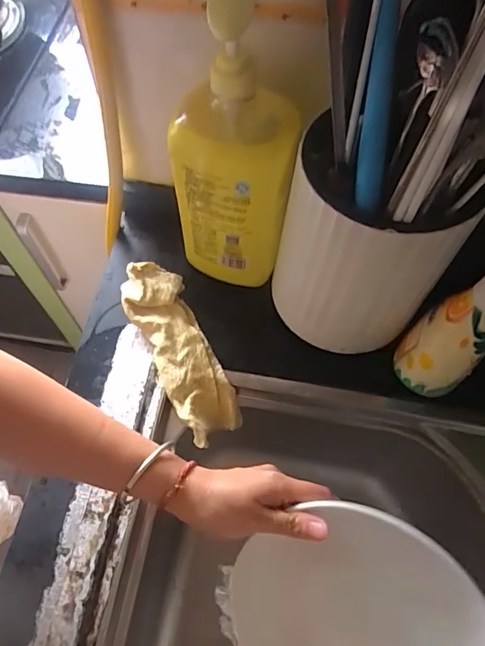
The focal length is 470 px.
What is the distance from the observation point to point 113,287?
55.5 cm

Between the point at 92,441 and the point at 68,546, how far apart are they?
154mm

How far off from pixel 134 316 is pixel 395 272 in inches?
10.58

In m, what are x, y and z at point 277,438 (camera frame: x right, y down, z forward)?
(0.039, 0.133, 0.541)

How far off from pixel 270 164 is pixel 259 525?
28.5 centimetres

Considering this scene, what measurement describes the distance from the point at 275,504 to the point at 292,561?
6.0 cm

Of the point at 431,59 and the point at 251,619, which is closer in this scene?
the point at 431,59

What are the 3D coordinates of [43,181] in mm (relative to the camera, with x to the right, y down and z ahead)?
(-276, -196, 627)

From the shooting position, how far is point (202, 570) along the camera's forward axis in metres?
0.69

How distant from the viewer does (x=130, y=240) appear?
591 mm

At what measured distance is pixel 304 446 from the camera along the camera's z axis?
1.763 feet

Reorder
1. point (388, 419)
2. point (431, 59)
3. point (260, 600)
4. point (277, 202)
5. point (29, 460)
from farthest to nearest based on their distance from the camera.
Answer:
point (388, 419), point (277, 202), point (260, 600), point (29, 460), point (431, 59)

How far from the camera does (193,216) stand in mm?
463

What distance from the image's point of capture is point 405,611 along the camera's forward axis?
0.33m

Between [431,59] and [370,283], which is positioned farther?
[370,283]

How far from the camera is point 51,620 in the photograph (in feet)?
1.28

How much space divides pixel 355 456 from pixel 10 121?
66.8 cm

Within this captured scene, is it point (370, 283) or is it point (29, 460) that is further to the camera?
point (370, 283)

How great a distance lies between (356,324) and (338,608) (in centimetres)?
24.6

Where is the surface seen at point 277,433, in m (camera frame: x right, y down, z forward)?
(0.039, 0.128, 0.540)

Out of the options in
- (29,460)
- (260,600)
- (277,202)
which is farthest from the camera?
(277,202)

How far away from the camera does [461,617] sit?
31.0 centimetres

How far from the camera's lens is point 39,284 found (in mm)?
890
